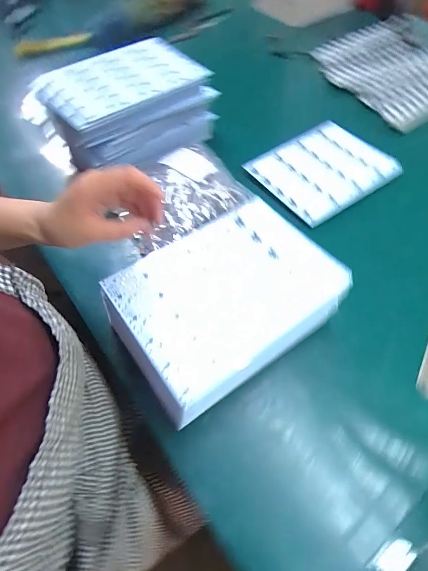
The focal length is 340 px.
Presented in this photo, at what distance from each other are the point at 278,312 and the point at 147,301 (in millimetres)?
143

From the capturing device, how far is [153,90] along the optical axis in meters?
0.549

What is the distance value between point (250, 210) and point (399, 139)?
1.403 feet

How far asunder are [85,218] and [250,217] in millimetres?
214

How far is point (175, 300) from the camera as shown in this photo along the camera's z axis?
0.380 metres

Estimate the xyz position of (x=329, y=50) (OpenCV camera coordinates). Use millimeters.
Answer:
(284, -574, 845)

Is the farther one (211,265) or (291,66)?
(291,66)

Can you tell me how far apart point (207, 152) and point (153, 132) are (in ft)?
0.323

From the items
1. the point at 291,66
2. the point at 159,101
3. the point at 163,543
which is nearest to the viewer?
the point at 163,543

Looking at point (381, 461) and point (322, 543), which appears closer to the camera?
point (322, 543)

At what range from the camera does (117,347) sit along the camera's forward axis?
1.441 feet

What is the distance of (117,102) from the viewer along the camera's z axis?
534 millimetres

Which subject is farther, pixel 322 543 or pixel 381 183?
pixel 381 183

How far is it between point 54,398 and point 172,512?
29.9cm

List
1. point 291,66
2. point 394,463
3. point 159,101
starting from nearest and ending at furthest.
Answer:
point 394,463
point 159,101
point 291,66

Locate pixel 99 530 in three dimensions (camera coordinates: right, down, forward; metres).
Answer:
(-0.136, 0.290, 0.409)

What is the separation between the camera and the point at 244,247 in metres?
0.424

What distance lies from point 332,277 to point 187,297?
16.6 centimetres

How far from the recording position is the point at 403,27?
0.877 meters

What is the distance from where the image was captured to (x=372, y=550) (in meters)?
0.336

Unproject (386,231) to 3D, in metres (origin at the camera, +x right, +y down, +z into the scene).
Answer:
(0.267, -0.084, 0.535)

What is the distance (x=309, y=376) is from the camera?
0.424 metres

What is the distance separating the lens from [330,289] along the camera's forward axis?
386 mm
